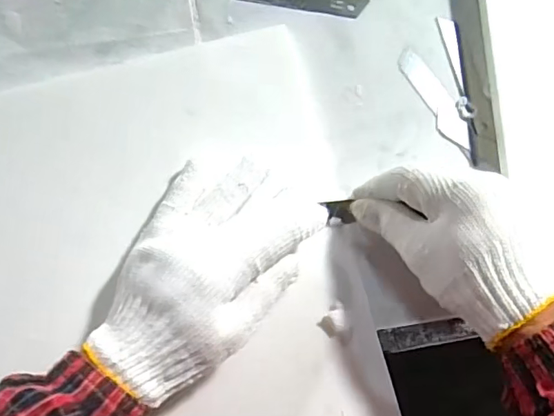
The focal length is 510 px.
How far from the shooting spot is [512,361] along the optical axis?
28.3 cm

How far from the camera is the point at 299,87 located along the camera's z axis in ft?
1.250

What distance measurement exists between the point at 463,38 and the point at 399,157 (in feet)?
0.377

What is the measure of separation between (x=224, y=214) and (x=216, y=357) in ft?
0.293

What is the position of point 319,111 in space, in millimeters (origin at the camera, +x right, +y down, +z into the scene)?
(32, -72, 380)

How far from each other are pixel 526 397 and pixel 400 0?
0.982ft

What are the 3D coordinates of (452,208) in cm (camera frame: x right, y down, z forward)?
(10.3, 0.0, 29.6)

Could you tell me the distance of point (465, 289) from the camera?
0.291m

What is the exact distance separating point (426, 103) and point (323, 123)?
0.271 ft

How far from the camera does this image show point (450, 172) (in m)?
0.379

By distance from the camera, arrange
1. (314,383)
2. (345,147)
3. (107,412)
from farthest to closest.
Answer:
(345,147) → (314,383) → (107,412)

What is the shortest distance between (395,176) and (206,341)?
156 millimetres

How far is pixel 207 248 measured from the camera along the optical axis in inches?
12.14

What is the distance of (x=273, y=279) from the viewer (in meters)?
0.319

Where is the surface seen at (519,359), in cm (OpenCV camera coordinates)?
(13.6, 8.5, 27.9)

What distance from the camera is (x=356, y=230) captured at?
0.364 m

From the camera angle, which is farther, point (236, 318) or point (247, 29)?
point (247, 29)

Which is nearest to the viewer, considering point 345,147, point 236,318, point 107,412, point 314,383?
point 107,412

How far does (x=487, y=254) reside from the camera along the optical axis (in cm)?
28.6

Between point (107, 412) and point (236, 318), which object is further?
point (236, 318)

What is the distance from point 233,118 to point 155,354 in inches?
6.84

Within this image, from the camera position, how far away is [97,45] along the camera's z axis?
382 millimetres
